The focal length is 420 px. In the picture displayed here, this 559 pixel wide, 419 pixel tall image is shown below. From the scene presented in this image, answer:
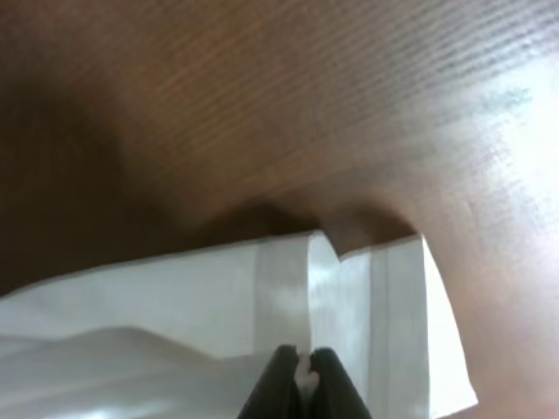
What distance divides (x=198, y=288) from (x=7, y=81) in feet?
0.348

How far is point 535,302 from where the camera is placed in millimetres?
200

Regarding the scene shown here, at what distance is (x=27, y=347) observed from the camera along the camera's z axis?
0.669 feet

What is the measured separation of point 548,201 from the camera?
160 millimetres

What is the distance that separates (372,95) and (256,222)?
0.062 meters

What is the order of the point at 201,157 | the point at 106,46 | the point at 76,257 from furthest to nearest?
1. the point at 76,257
2. the point at 201,157
3. the point at 106,46

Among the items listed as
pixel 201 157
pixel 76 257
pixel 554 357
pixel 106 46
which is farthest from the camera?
pixel 554 357

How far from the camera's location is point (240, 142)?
13.7 centimetres

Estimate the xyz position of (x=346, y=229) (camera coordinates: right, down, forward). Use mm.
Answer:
(26, 8, 162)

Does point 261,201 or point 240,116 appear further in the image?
point 261,201

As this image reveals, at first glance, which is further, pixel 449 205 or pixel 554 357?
pixel 554 357

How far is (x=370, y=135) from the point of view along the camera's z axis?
0.453 feet

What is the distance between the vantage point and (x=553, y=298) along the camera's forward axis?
0.199 meters

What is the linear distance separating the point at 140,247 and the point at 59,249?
0.029 meters

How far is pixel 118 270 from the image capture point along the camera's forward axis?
183 mm

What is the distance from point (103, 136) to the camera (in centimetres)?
13.3

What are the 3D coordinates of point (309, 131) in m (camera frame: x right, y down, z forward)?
(0.010, -0.025, 0.136)

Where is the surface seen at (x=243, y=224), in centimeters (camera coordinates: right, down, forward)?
(-1.3, 0.6, 15.7)

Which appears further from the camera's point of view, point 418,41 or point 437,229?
point 437,229

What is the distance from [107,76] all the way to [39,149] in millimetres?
35

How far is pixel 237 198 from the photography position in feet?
0.493

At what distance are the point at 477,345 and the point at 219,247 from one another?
0.153 metres

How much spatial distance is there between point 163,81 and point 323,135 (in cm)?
5.1
